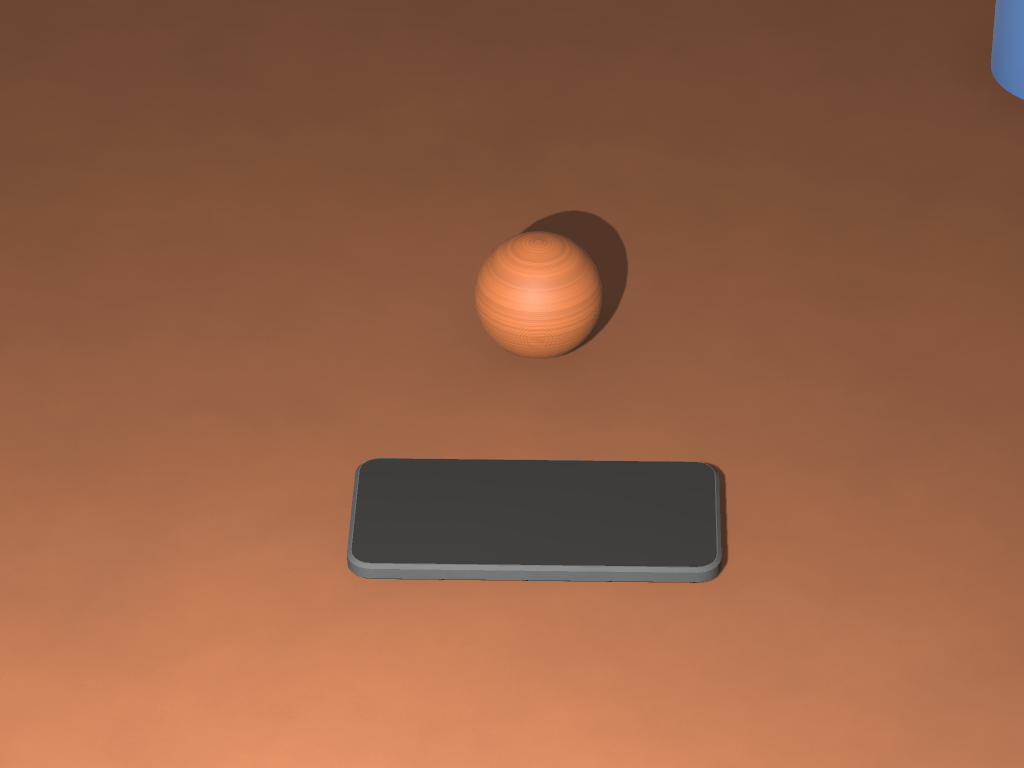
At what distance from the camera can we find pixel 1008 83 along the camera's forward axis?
179.5 centimetres

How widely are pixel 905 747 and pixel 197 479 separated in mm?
335

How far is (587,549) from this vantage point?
1.49 meters

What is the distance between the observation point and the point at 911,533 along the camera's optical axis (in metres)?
1.51

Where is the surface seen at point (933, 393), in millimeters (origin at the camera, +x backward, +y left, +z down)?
(-1594, -185, 4)

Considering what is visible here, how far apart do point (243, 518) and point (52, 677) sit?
0.404 feet

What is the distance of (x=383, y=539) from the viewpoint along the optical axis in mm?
1500

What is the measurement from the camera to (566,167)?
1.74 meters

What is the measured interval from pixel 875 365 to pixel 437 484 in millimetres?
215

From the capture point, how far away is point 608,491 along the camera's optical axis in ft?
5.00

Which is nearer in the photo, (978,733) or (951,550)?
(978,733)

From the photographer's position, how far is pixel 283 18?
6.102ft

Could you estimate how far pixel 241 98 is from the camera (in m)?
1.80

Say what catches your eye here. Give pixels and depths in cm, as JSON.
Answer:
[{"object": "ball", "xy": [538, 295], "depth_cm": 157.9}]

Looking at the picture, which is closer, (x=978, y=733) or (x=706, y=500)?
(x=978, y=733)

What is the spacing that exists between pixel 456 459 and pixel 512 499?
0.04m

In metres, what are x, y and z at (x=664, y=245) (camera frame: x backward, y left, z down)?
(-1.689, -0.071, -0.064)

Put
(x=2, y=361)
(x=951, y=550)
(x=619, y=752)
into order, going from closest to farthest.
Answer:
(x=619, y=752), (x=951, y=550), (x=2, y=361)
